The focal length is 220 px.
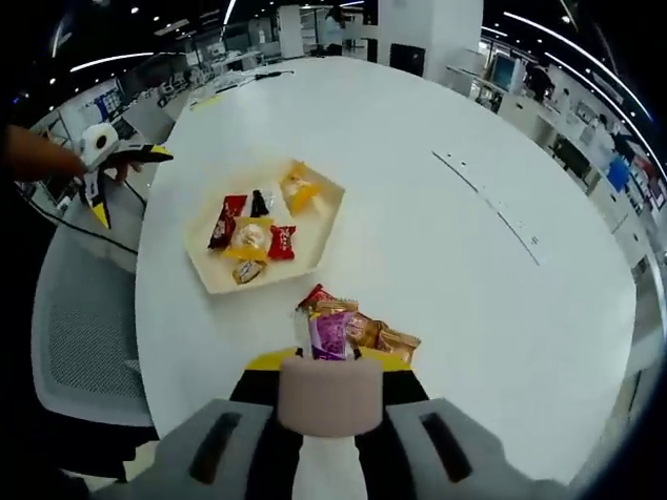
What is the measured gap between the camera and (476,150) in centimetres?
40.2

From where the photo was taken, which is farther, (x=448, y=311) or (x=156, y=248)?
(x=156, y=248)

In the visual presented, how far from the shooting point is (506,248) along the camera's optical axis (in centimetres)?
25.5

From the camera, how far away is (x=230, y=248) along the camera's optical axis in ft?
0.794

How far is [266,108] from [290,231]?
0.522m

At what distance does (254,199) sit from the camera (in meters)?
0.299

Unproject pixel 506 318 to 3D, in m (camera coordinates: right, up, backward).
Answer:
(0.211, -0.082, -0.200)

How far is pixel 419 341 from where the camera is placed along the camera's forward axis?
0.192 m

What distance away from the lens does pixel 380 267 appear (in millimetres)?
247

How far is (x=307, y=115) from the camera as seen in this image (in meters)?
0.492

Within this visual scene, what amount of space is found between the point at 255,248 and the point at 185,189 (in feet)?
0.832

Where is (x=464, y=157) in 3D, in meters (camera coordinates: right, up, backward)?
(0.277, 0.198, -0.380)

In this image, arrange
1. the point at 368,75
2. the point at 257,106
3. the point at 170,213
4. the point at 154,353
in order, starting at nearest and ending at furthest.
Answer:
the point at 154,353 < the point at 170,213 < the point at 257,106 < the point at 368,75

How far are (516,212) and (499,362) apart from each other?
0.881 feet

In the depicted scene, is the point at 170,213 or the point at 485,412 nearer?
the point at 485,412

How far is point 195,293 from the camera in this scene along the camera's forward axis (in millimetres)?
233

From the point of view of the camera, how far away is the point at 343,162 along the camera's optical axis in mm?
360

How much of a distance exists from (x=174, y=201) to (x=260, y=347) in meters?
0.327

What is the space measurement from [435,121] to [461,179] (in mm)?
265

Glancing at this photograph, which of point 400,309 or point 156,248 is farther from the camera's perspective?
point 156,248

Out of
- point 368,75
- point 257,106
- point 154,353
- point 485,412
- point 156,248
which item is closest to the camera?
point 485,412

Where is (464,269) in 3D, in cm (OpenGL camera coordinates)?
(16.3, -2.3, -24.1)

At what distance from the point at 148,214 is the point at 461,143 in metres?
0.694
